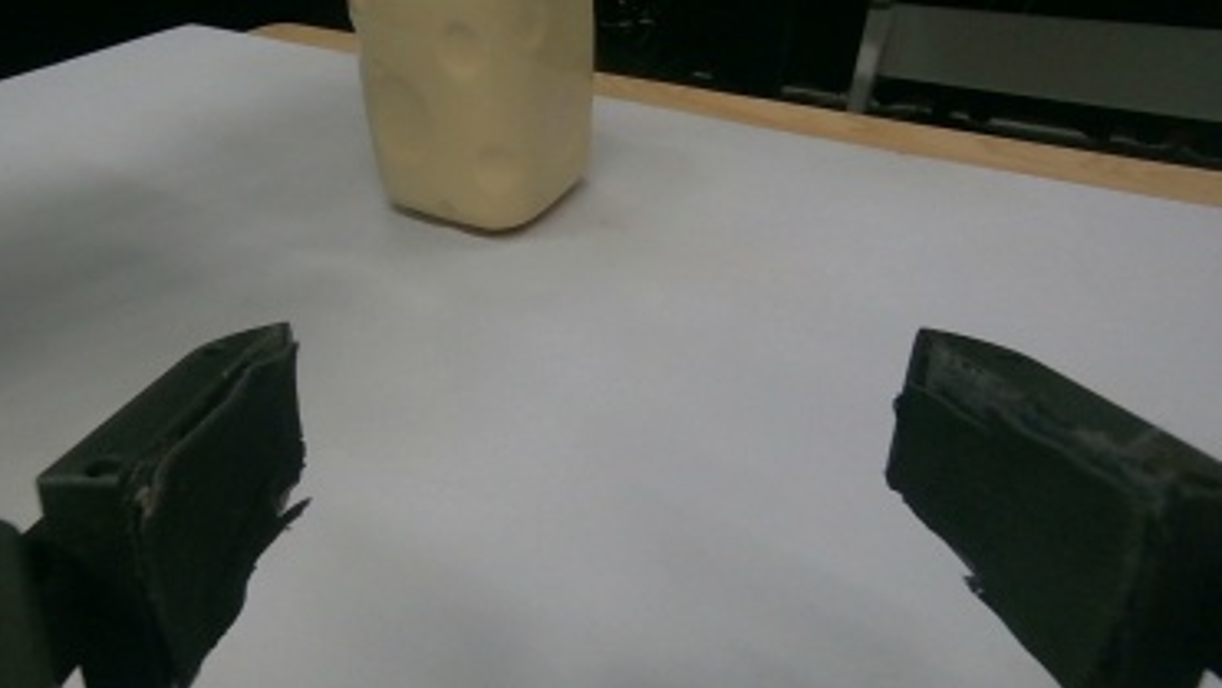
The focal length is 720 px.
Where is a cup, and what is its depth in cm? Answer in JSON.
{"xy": [472, 27], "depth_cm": 25.9}
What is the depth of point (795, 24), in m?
1.610
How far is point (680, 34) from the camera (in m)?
1.863
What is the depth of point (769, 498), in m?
0.197
